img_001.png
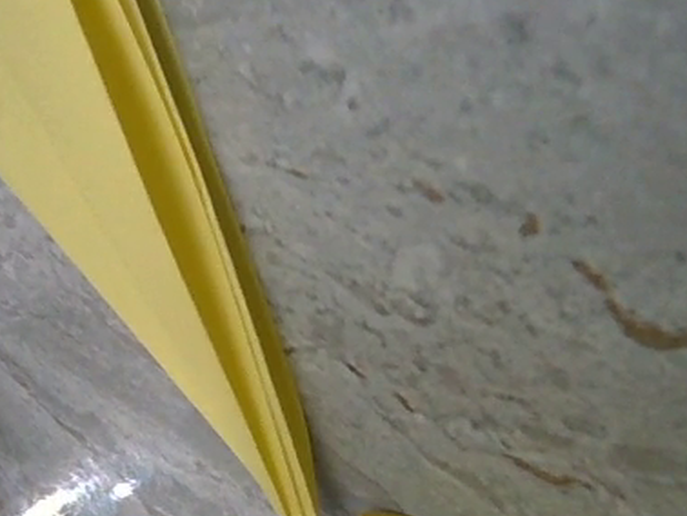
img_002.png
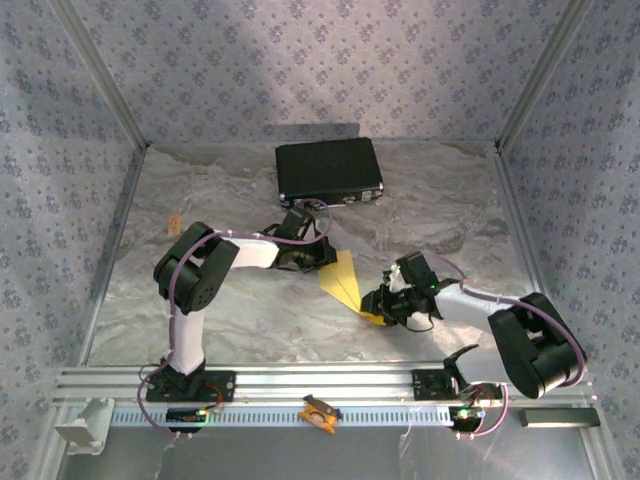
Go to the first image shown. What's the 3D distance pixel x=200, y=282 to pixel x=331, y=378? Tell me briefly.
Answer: The straight-line distance between pixel x=200, y=282 and pixel x=331, y=378 is 21 mm.
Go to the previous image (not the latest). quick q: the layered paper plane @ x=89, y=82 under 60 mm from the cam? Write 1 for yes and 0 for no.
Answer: 0
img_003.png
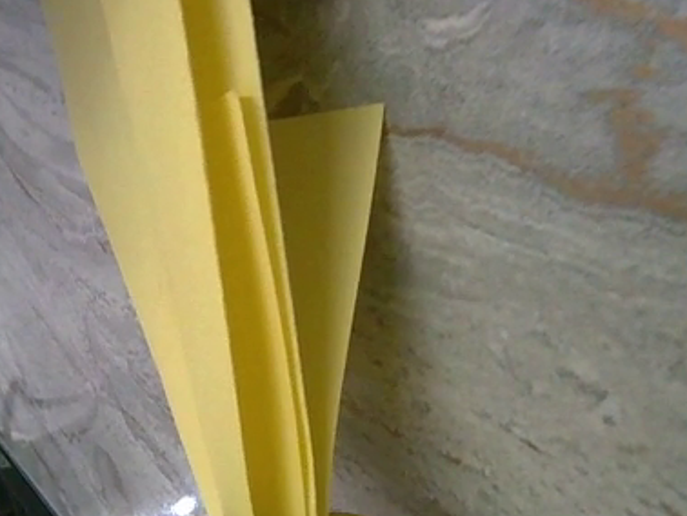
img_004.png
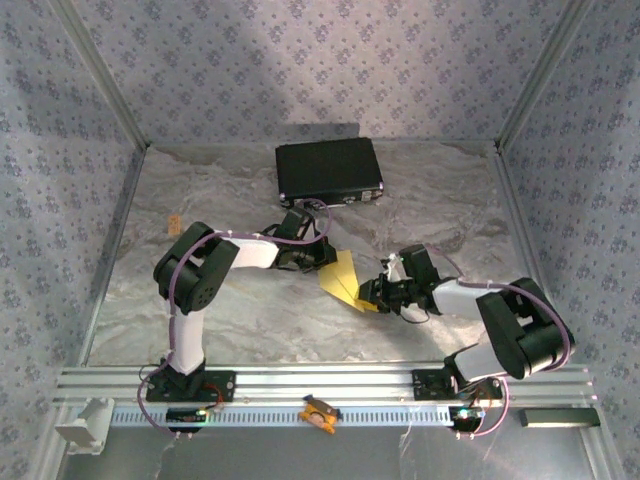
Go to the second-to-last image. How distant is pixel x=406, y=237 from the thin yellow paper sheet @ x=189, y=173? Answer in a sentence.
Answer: The direct distance between the thin yellow paper sheet @ x=189, y=173 and pixel x=406, y=237 works out to 28 mm.
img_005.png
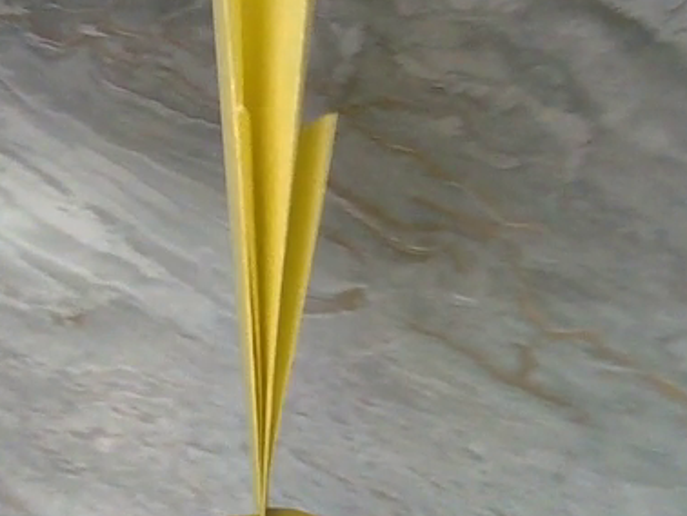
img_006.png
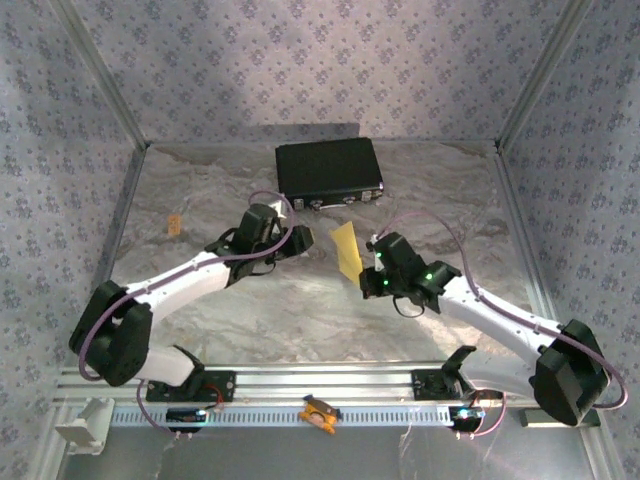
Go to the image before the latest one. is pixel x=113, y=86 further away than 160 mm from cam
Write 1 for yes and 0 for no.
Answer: 1
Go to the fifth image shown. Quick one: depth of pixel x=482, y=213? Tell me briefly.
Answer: Looking through the camera, pixel x=482, y=213 is about 184 mm away.
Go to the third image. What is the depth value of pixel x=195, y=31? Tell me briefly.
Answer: Pixel x=195, y=31 appears at a camera distance of 69 mm.
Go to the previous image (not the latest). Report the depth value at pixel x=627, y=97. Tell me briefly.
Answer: In camera coordinates, pixel x=627, y=97 has a depth of 179 mm.
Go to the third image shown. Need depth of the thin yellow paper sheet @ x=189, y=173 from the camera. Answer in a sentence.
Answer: The camera depth at the thin yellow paper sheet @ x=189, y=173 is 76 mm.
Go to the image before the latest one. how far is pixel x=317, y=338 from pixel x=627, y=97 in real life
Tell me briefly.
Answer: From pixel x=627, y=97 to pixel x=317, y=338 it is 96 mm.
